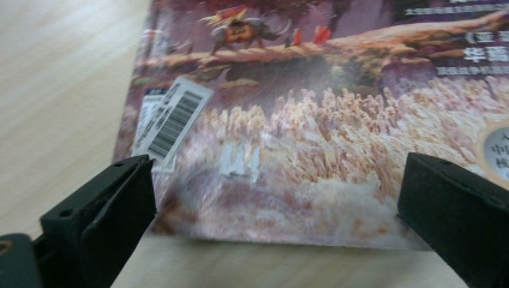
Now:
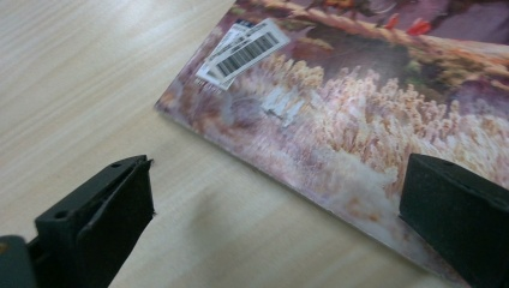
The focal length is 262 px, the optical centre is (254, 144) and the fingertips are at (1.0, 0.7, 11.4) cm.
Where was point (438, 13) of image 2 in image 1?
[330, 17]
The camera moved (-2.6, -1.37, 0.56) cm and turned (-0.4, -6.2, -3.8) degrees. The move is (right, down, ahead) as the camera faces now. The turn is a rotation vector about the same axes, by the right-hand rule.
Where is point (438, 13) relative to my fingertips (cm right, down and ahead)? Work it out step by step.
In image 1: (330, 17)
Lens distortion: small
Corrected for the turn = (330, 17) rotated by (0.4, 6.2, 3.8) degrees = (371, 16)
Disparity in x = 371 - 438 = -67 px
Pixels from centre = 371 - 254 = 117 px
Depth = (focal length * move right - pixels from centre * move ahead) / disparity = (262 * (-2.6) - 117 * 0.56) / (-67) = (-681.2 - 65.52) / (-67) = -746.72 / (-67) = 11.1 cm
Right of the camera = (x - centre x) * depth / focal length = (438 - 254) * 11.1 / 262 = 7.8 cm
Down from the camera = (y - centre y) * depth / focal length = (13 - 144) * 11.1 / 262 = -5.5 cm
From the fingertips = (right, down, depth) - fingertips = (7.8, -5.5, 11.1) - (1.0, 0.7, 11.4) = (6.8, -6.2, -0.3) cm
Would the fingertips close on that exact spot? no
